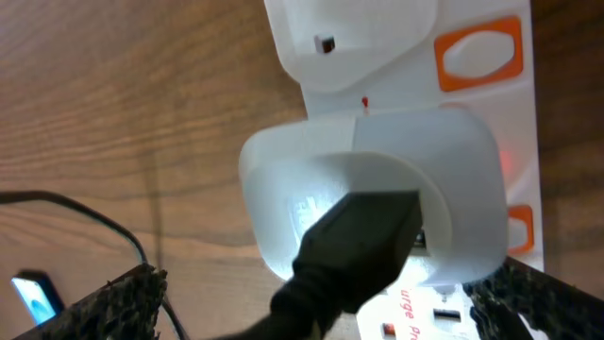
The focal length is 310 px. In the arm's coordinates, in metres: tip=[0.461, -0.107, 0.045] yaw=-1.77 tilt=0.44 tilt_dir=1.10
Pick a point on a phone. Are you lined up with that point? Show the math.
Phone: at (32, 283)
Where the gripper would land: (298, 281)
Error right in the picture ≈ -0.339 m
Error up in the picture ≈ -0.154 m
Picture right, in the arm's axes = (cos(yaw), sin(yaw)) = (cos(-1.77), sin(-1.77)) = (-0.198, -0.980)
Picture up, in the arm's axes = (-sin(yaw), cos(yaw)) = (0.980, -0.198)
Move = error right × picture right + error up × picture up = -0.339 × (-0.198, -0.980) + (-0.154) × (0.980, -0.198) = (-0.084, 0.363) m
New position = tip + move = (0.461, -0.107) + (-0.084, 0.363) = (0.377, 0.256) m
Length of the move = √((-0.084)² + 0.363²) = 0.373 m
Lined up (within 0.02 m)? 0.373 ≥ 0.02, so no
